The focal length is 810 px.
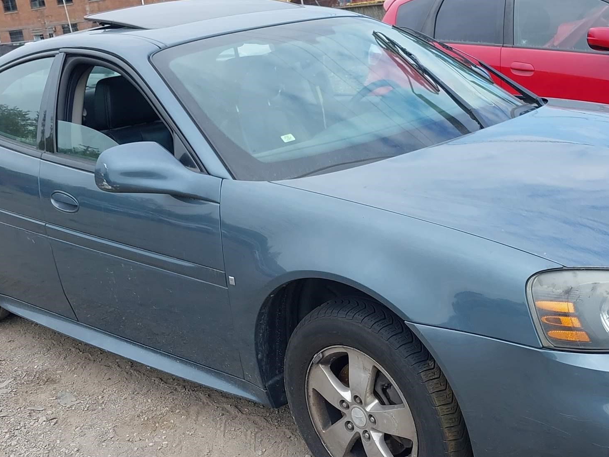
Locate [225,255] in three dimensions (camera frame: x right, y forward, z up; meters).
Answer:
(-0.27, 2.78, -0.09)

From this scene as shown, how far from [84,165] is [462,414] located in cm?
193

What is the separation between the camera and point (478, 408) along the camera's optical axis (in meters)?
2.20

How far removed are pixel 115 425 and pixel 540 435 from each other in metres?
2.05

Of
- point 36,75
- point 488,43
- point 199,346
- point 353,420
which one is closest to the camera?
point 353,420

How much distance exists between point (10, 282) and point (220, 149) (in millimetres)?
1726

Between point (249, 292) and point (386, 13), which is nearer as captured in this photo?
point (249, 292)

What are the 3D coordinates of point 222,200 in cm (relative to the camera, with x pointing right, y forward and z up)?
(-28, 279, 9)

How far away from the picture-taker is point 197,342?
10.1ft

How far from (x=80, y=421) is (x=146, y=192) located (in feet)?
4.29

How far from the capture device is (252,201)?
2709mm

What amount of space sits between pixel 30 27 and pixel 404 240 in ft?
238

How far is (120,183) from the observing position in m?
2.84

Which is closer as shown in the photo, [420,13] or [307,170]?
[307,170]

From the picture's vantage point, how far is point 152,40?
3.33 metres

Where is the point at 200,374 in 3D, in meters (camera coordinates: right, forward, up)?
(-0.40, 3.14, -0.57)

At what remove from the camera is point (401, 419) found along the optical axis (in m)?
2.45

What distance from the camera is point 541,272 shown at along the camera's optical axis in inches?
82.3

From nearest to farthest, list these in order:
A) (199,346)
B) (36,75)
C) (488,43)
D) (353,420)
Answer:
(353,420) < (199,346) < (36,75) < (488,43)

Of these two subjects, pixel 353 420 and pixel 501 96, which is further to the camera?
pixel 501 96

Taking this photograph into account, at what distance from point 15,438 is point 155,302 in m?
0.99

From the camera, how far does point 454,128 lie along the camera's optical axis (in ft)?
10.3

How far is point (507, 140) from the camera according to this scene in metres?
2.96
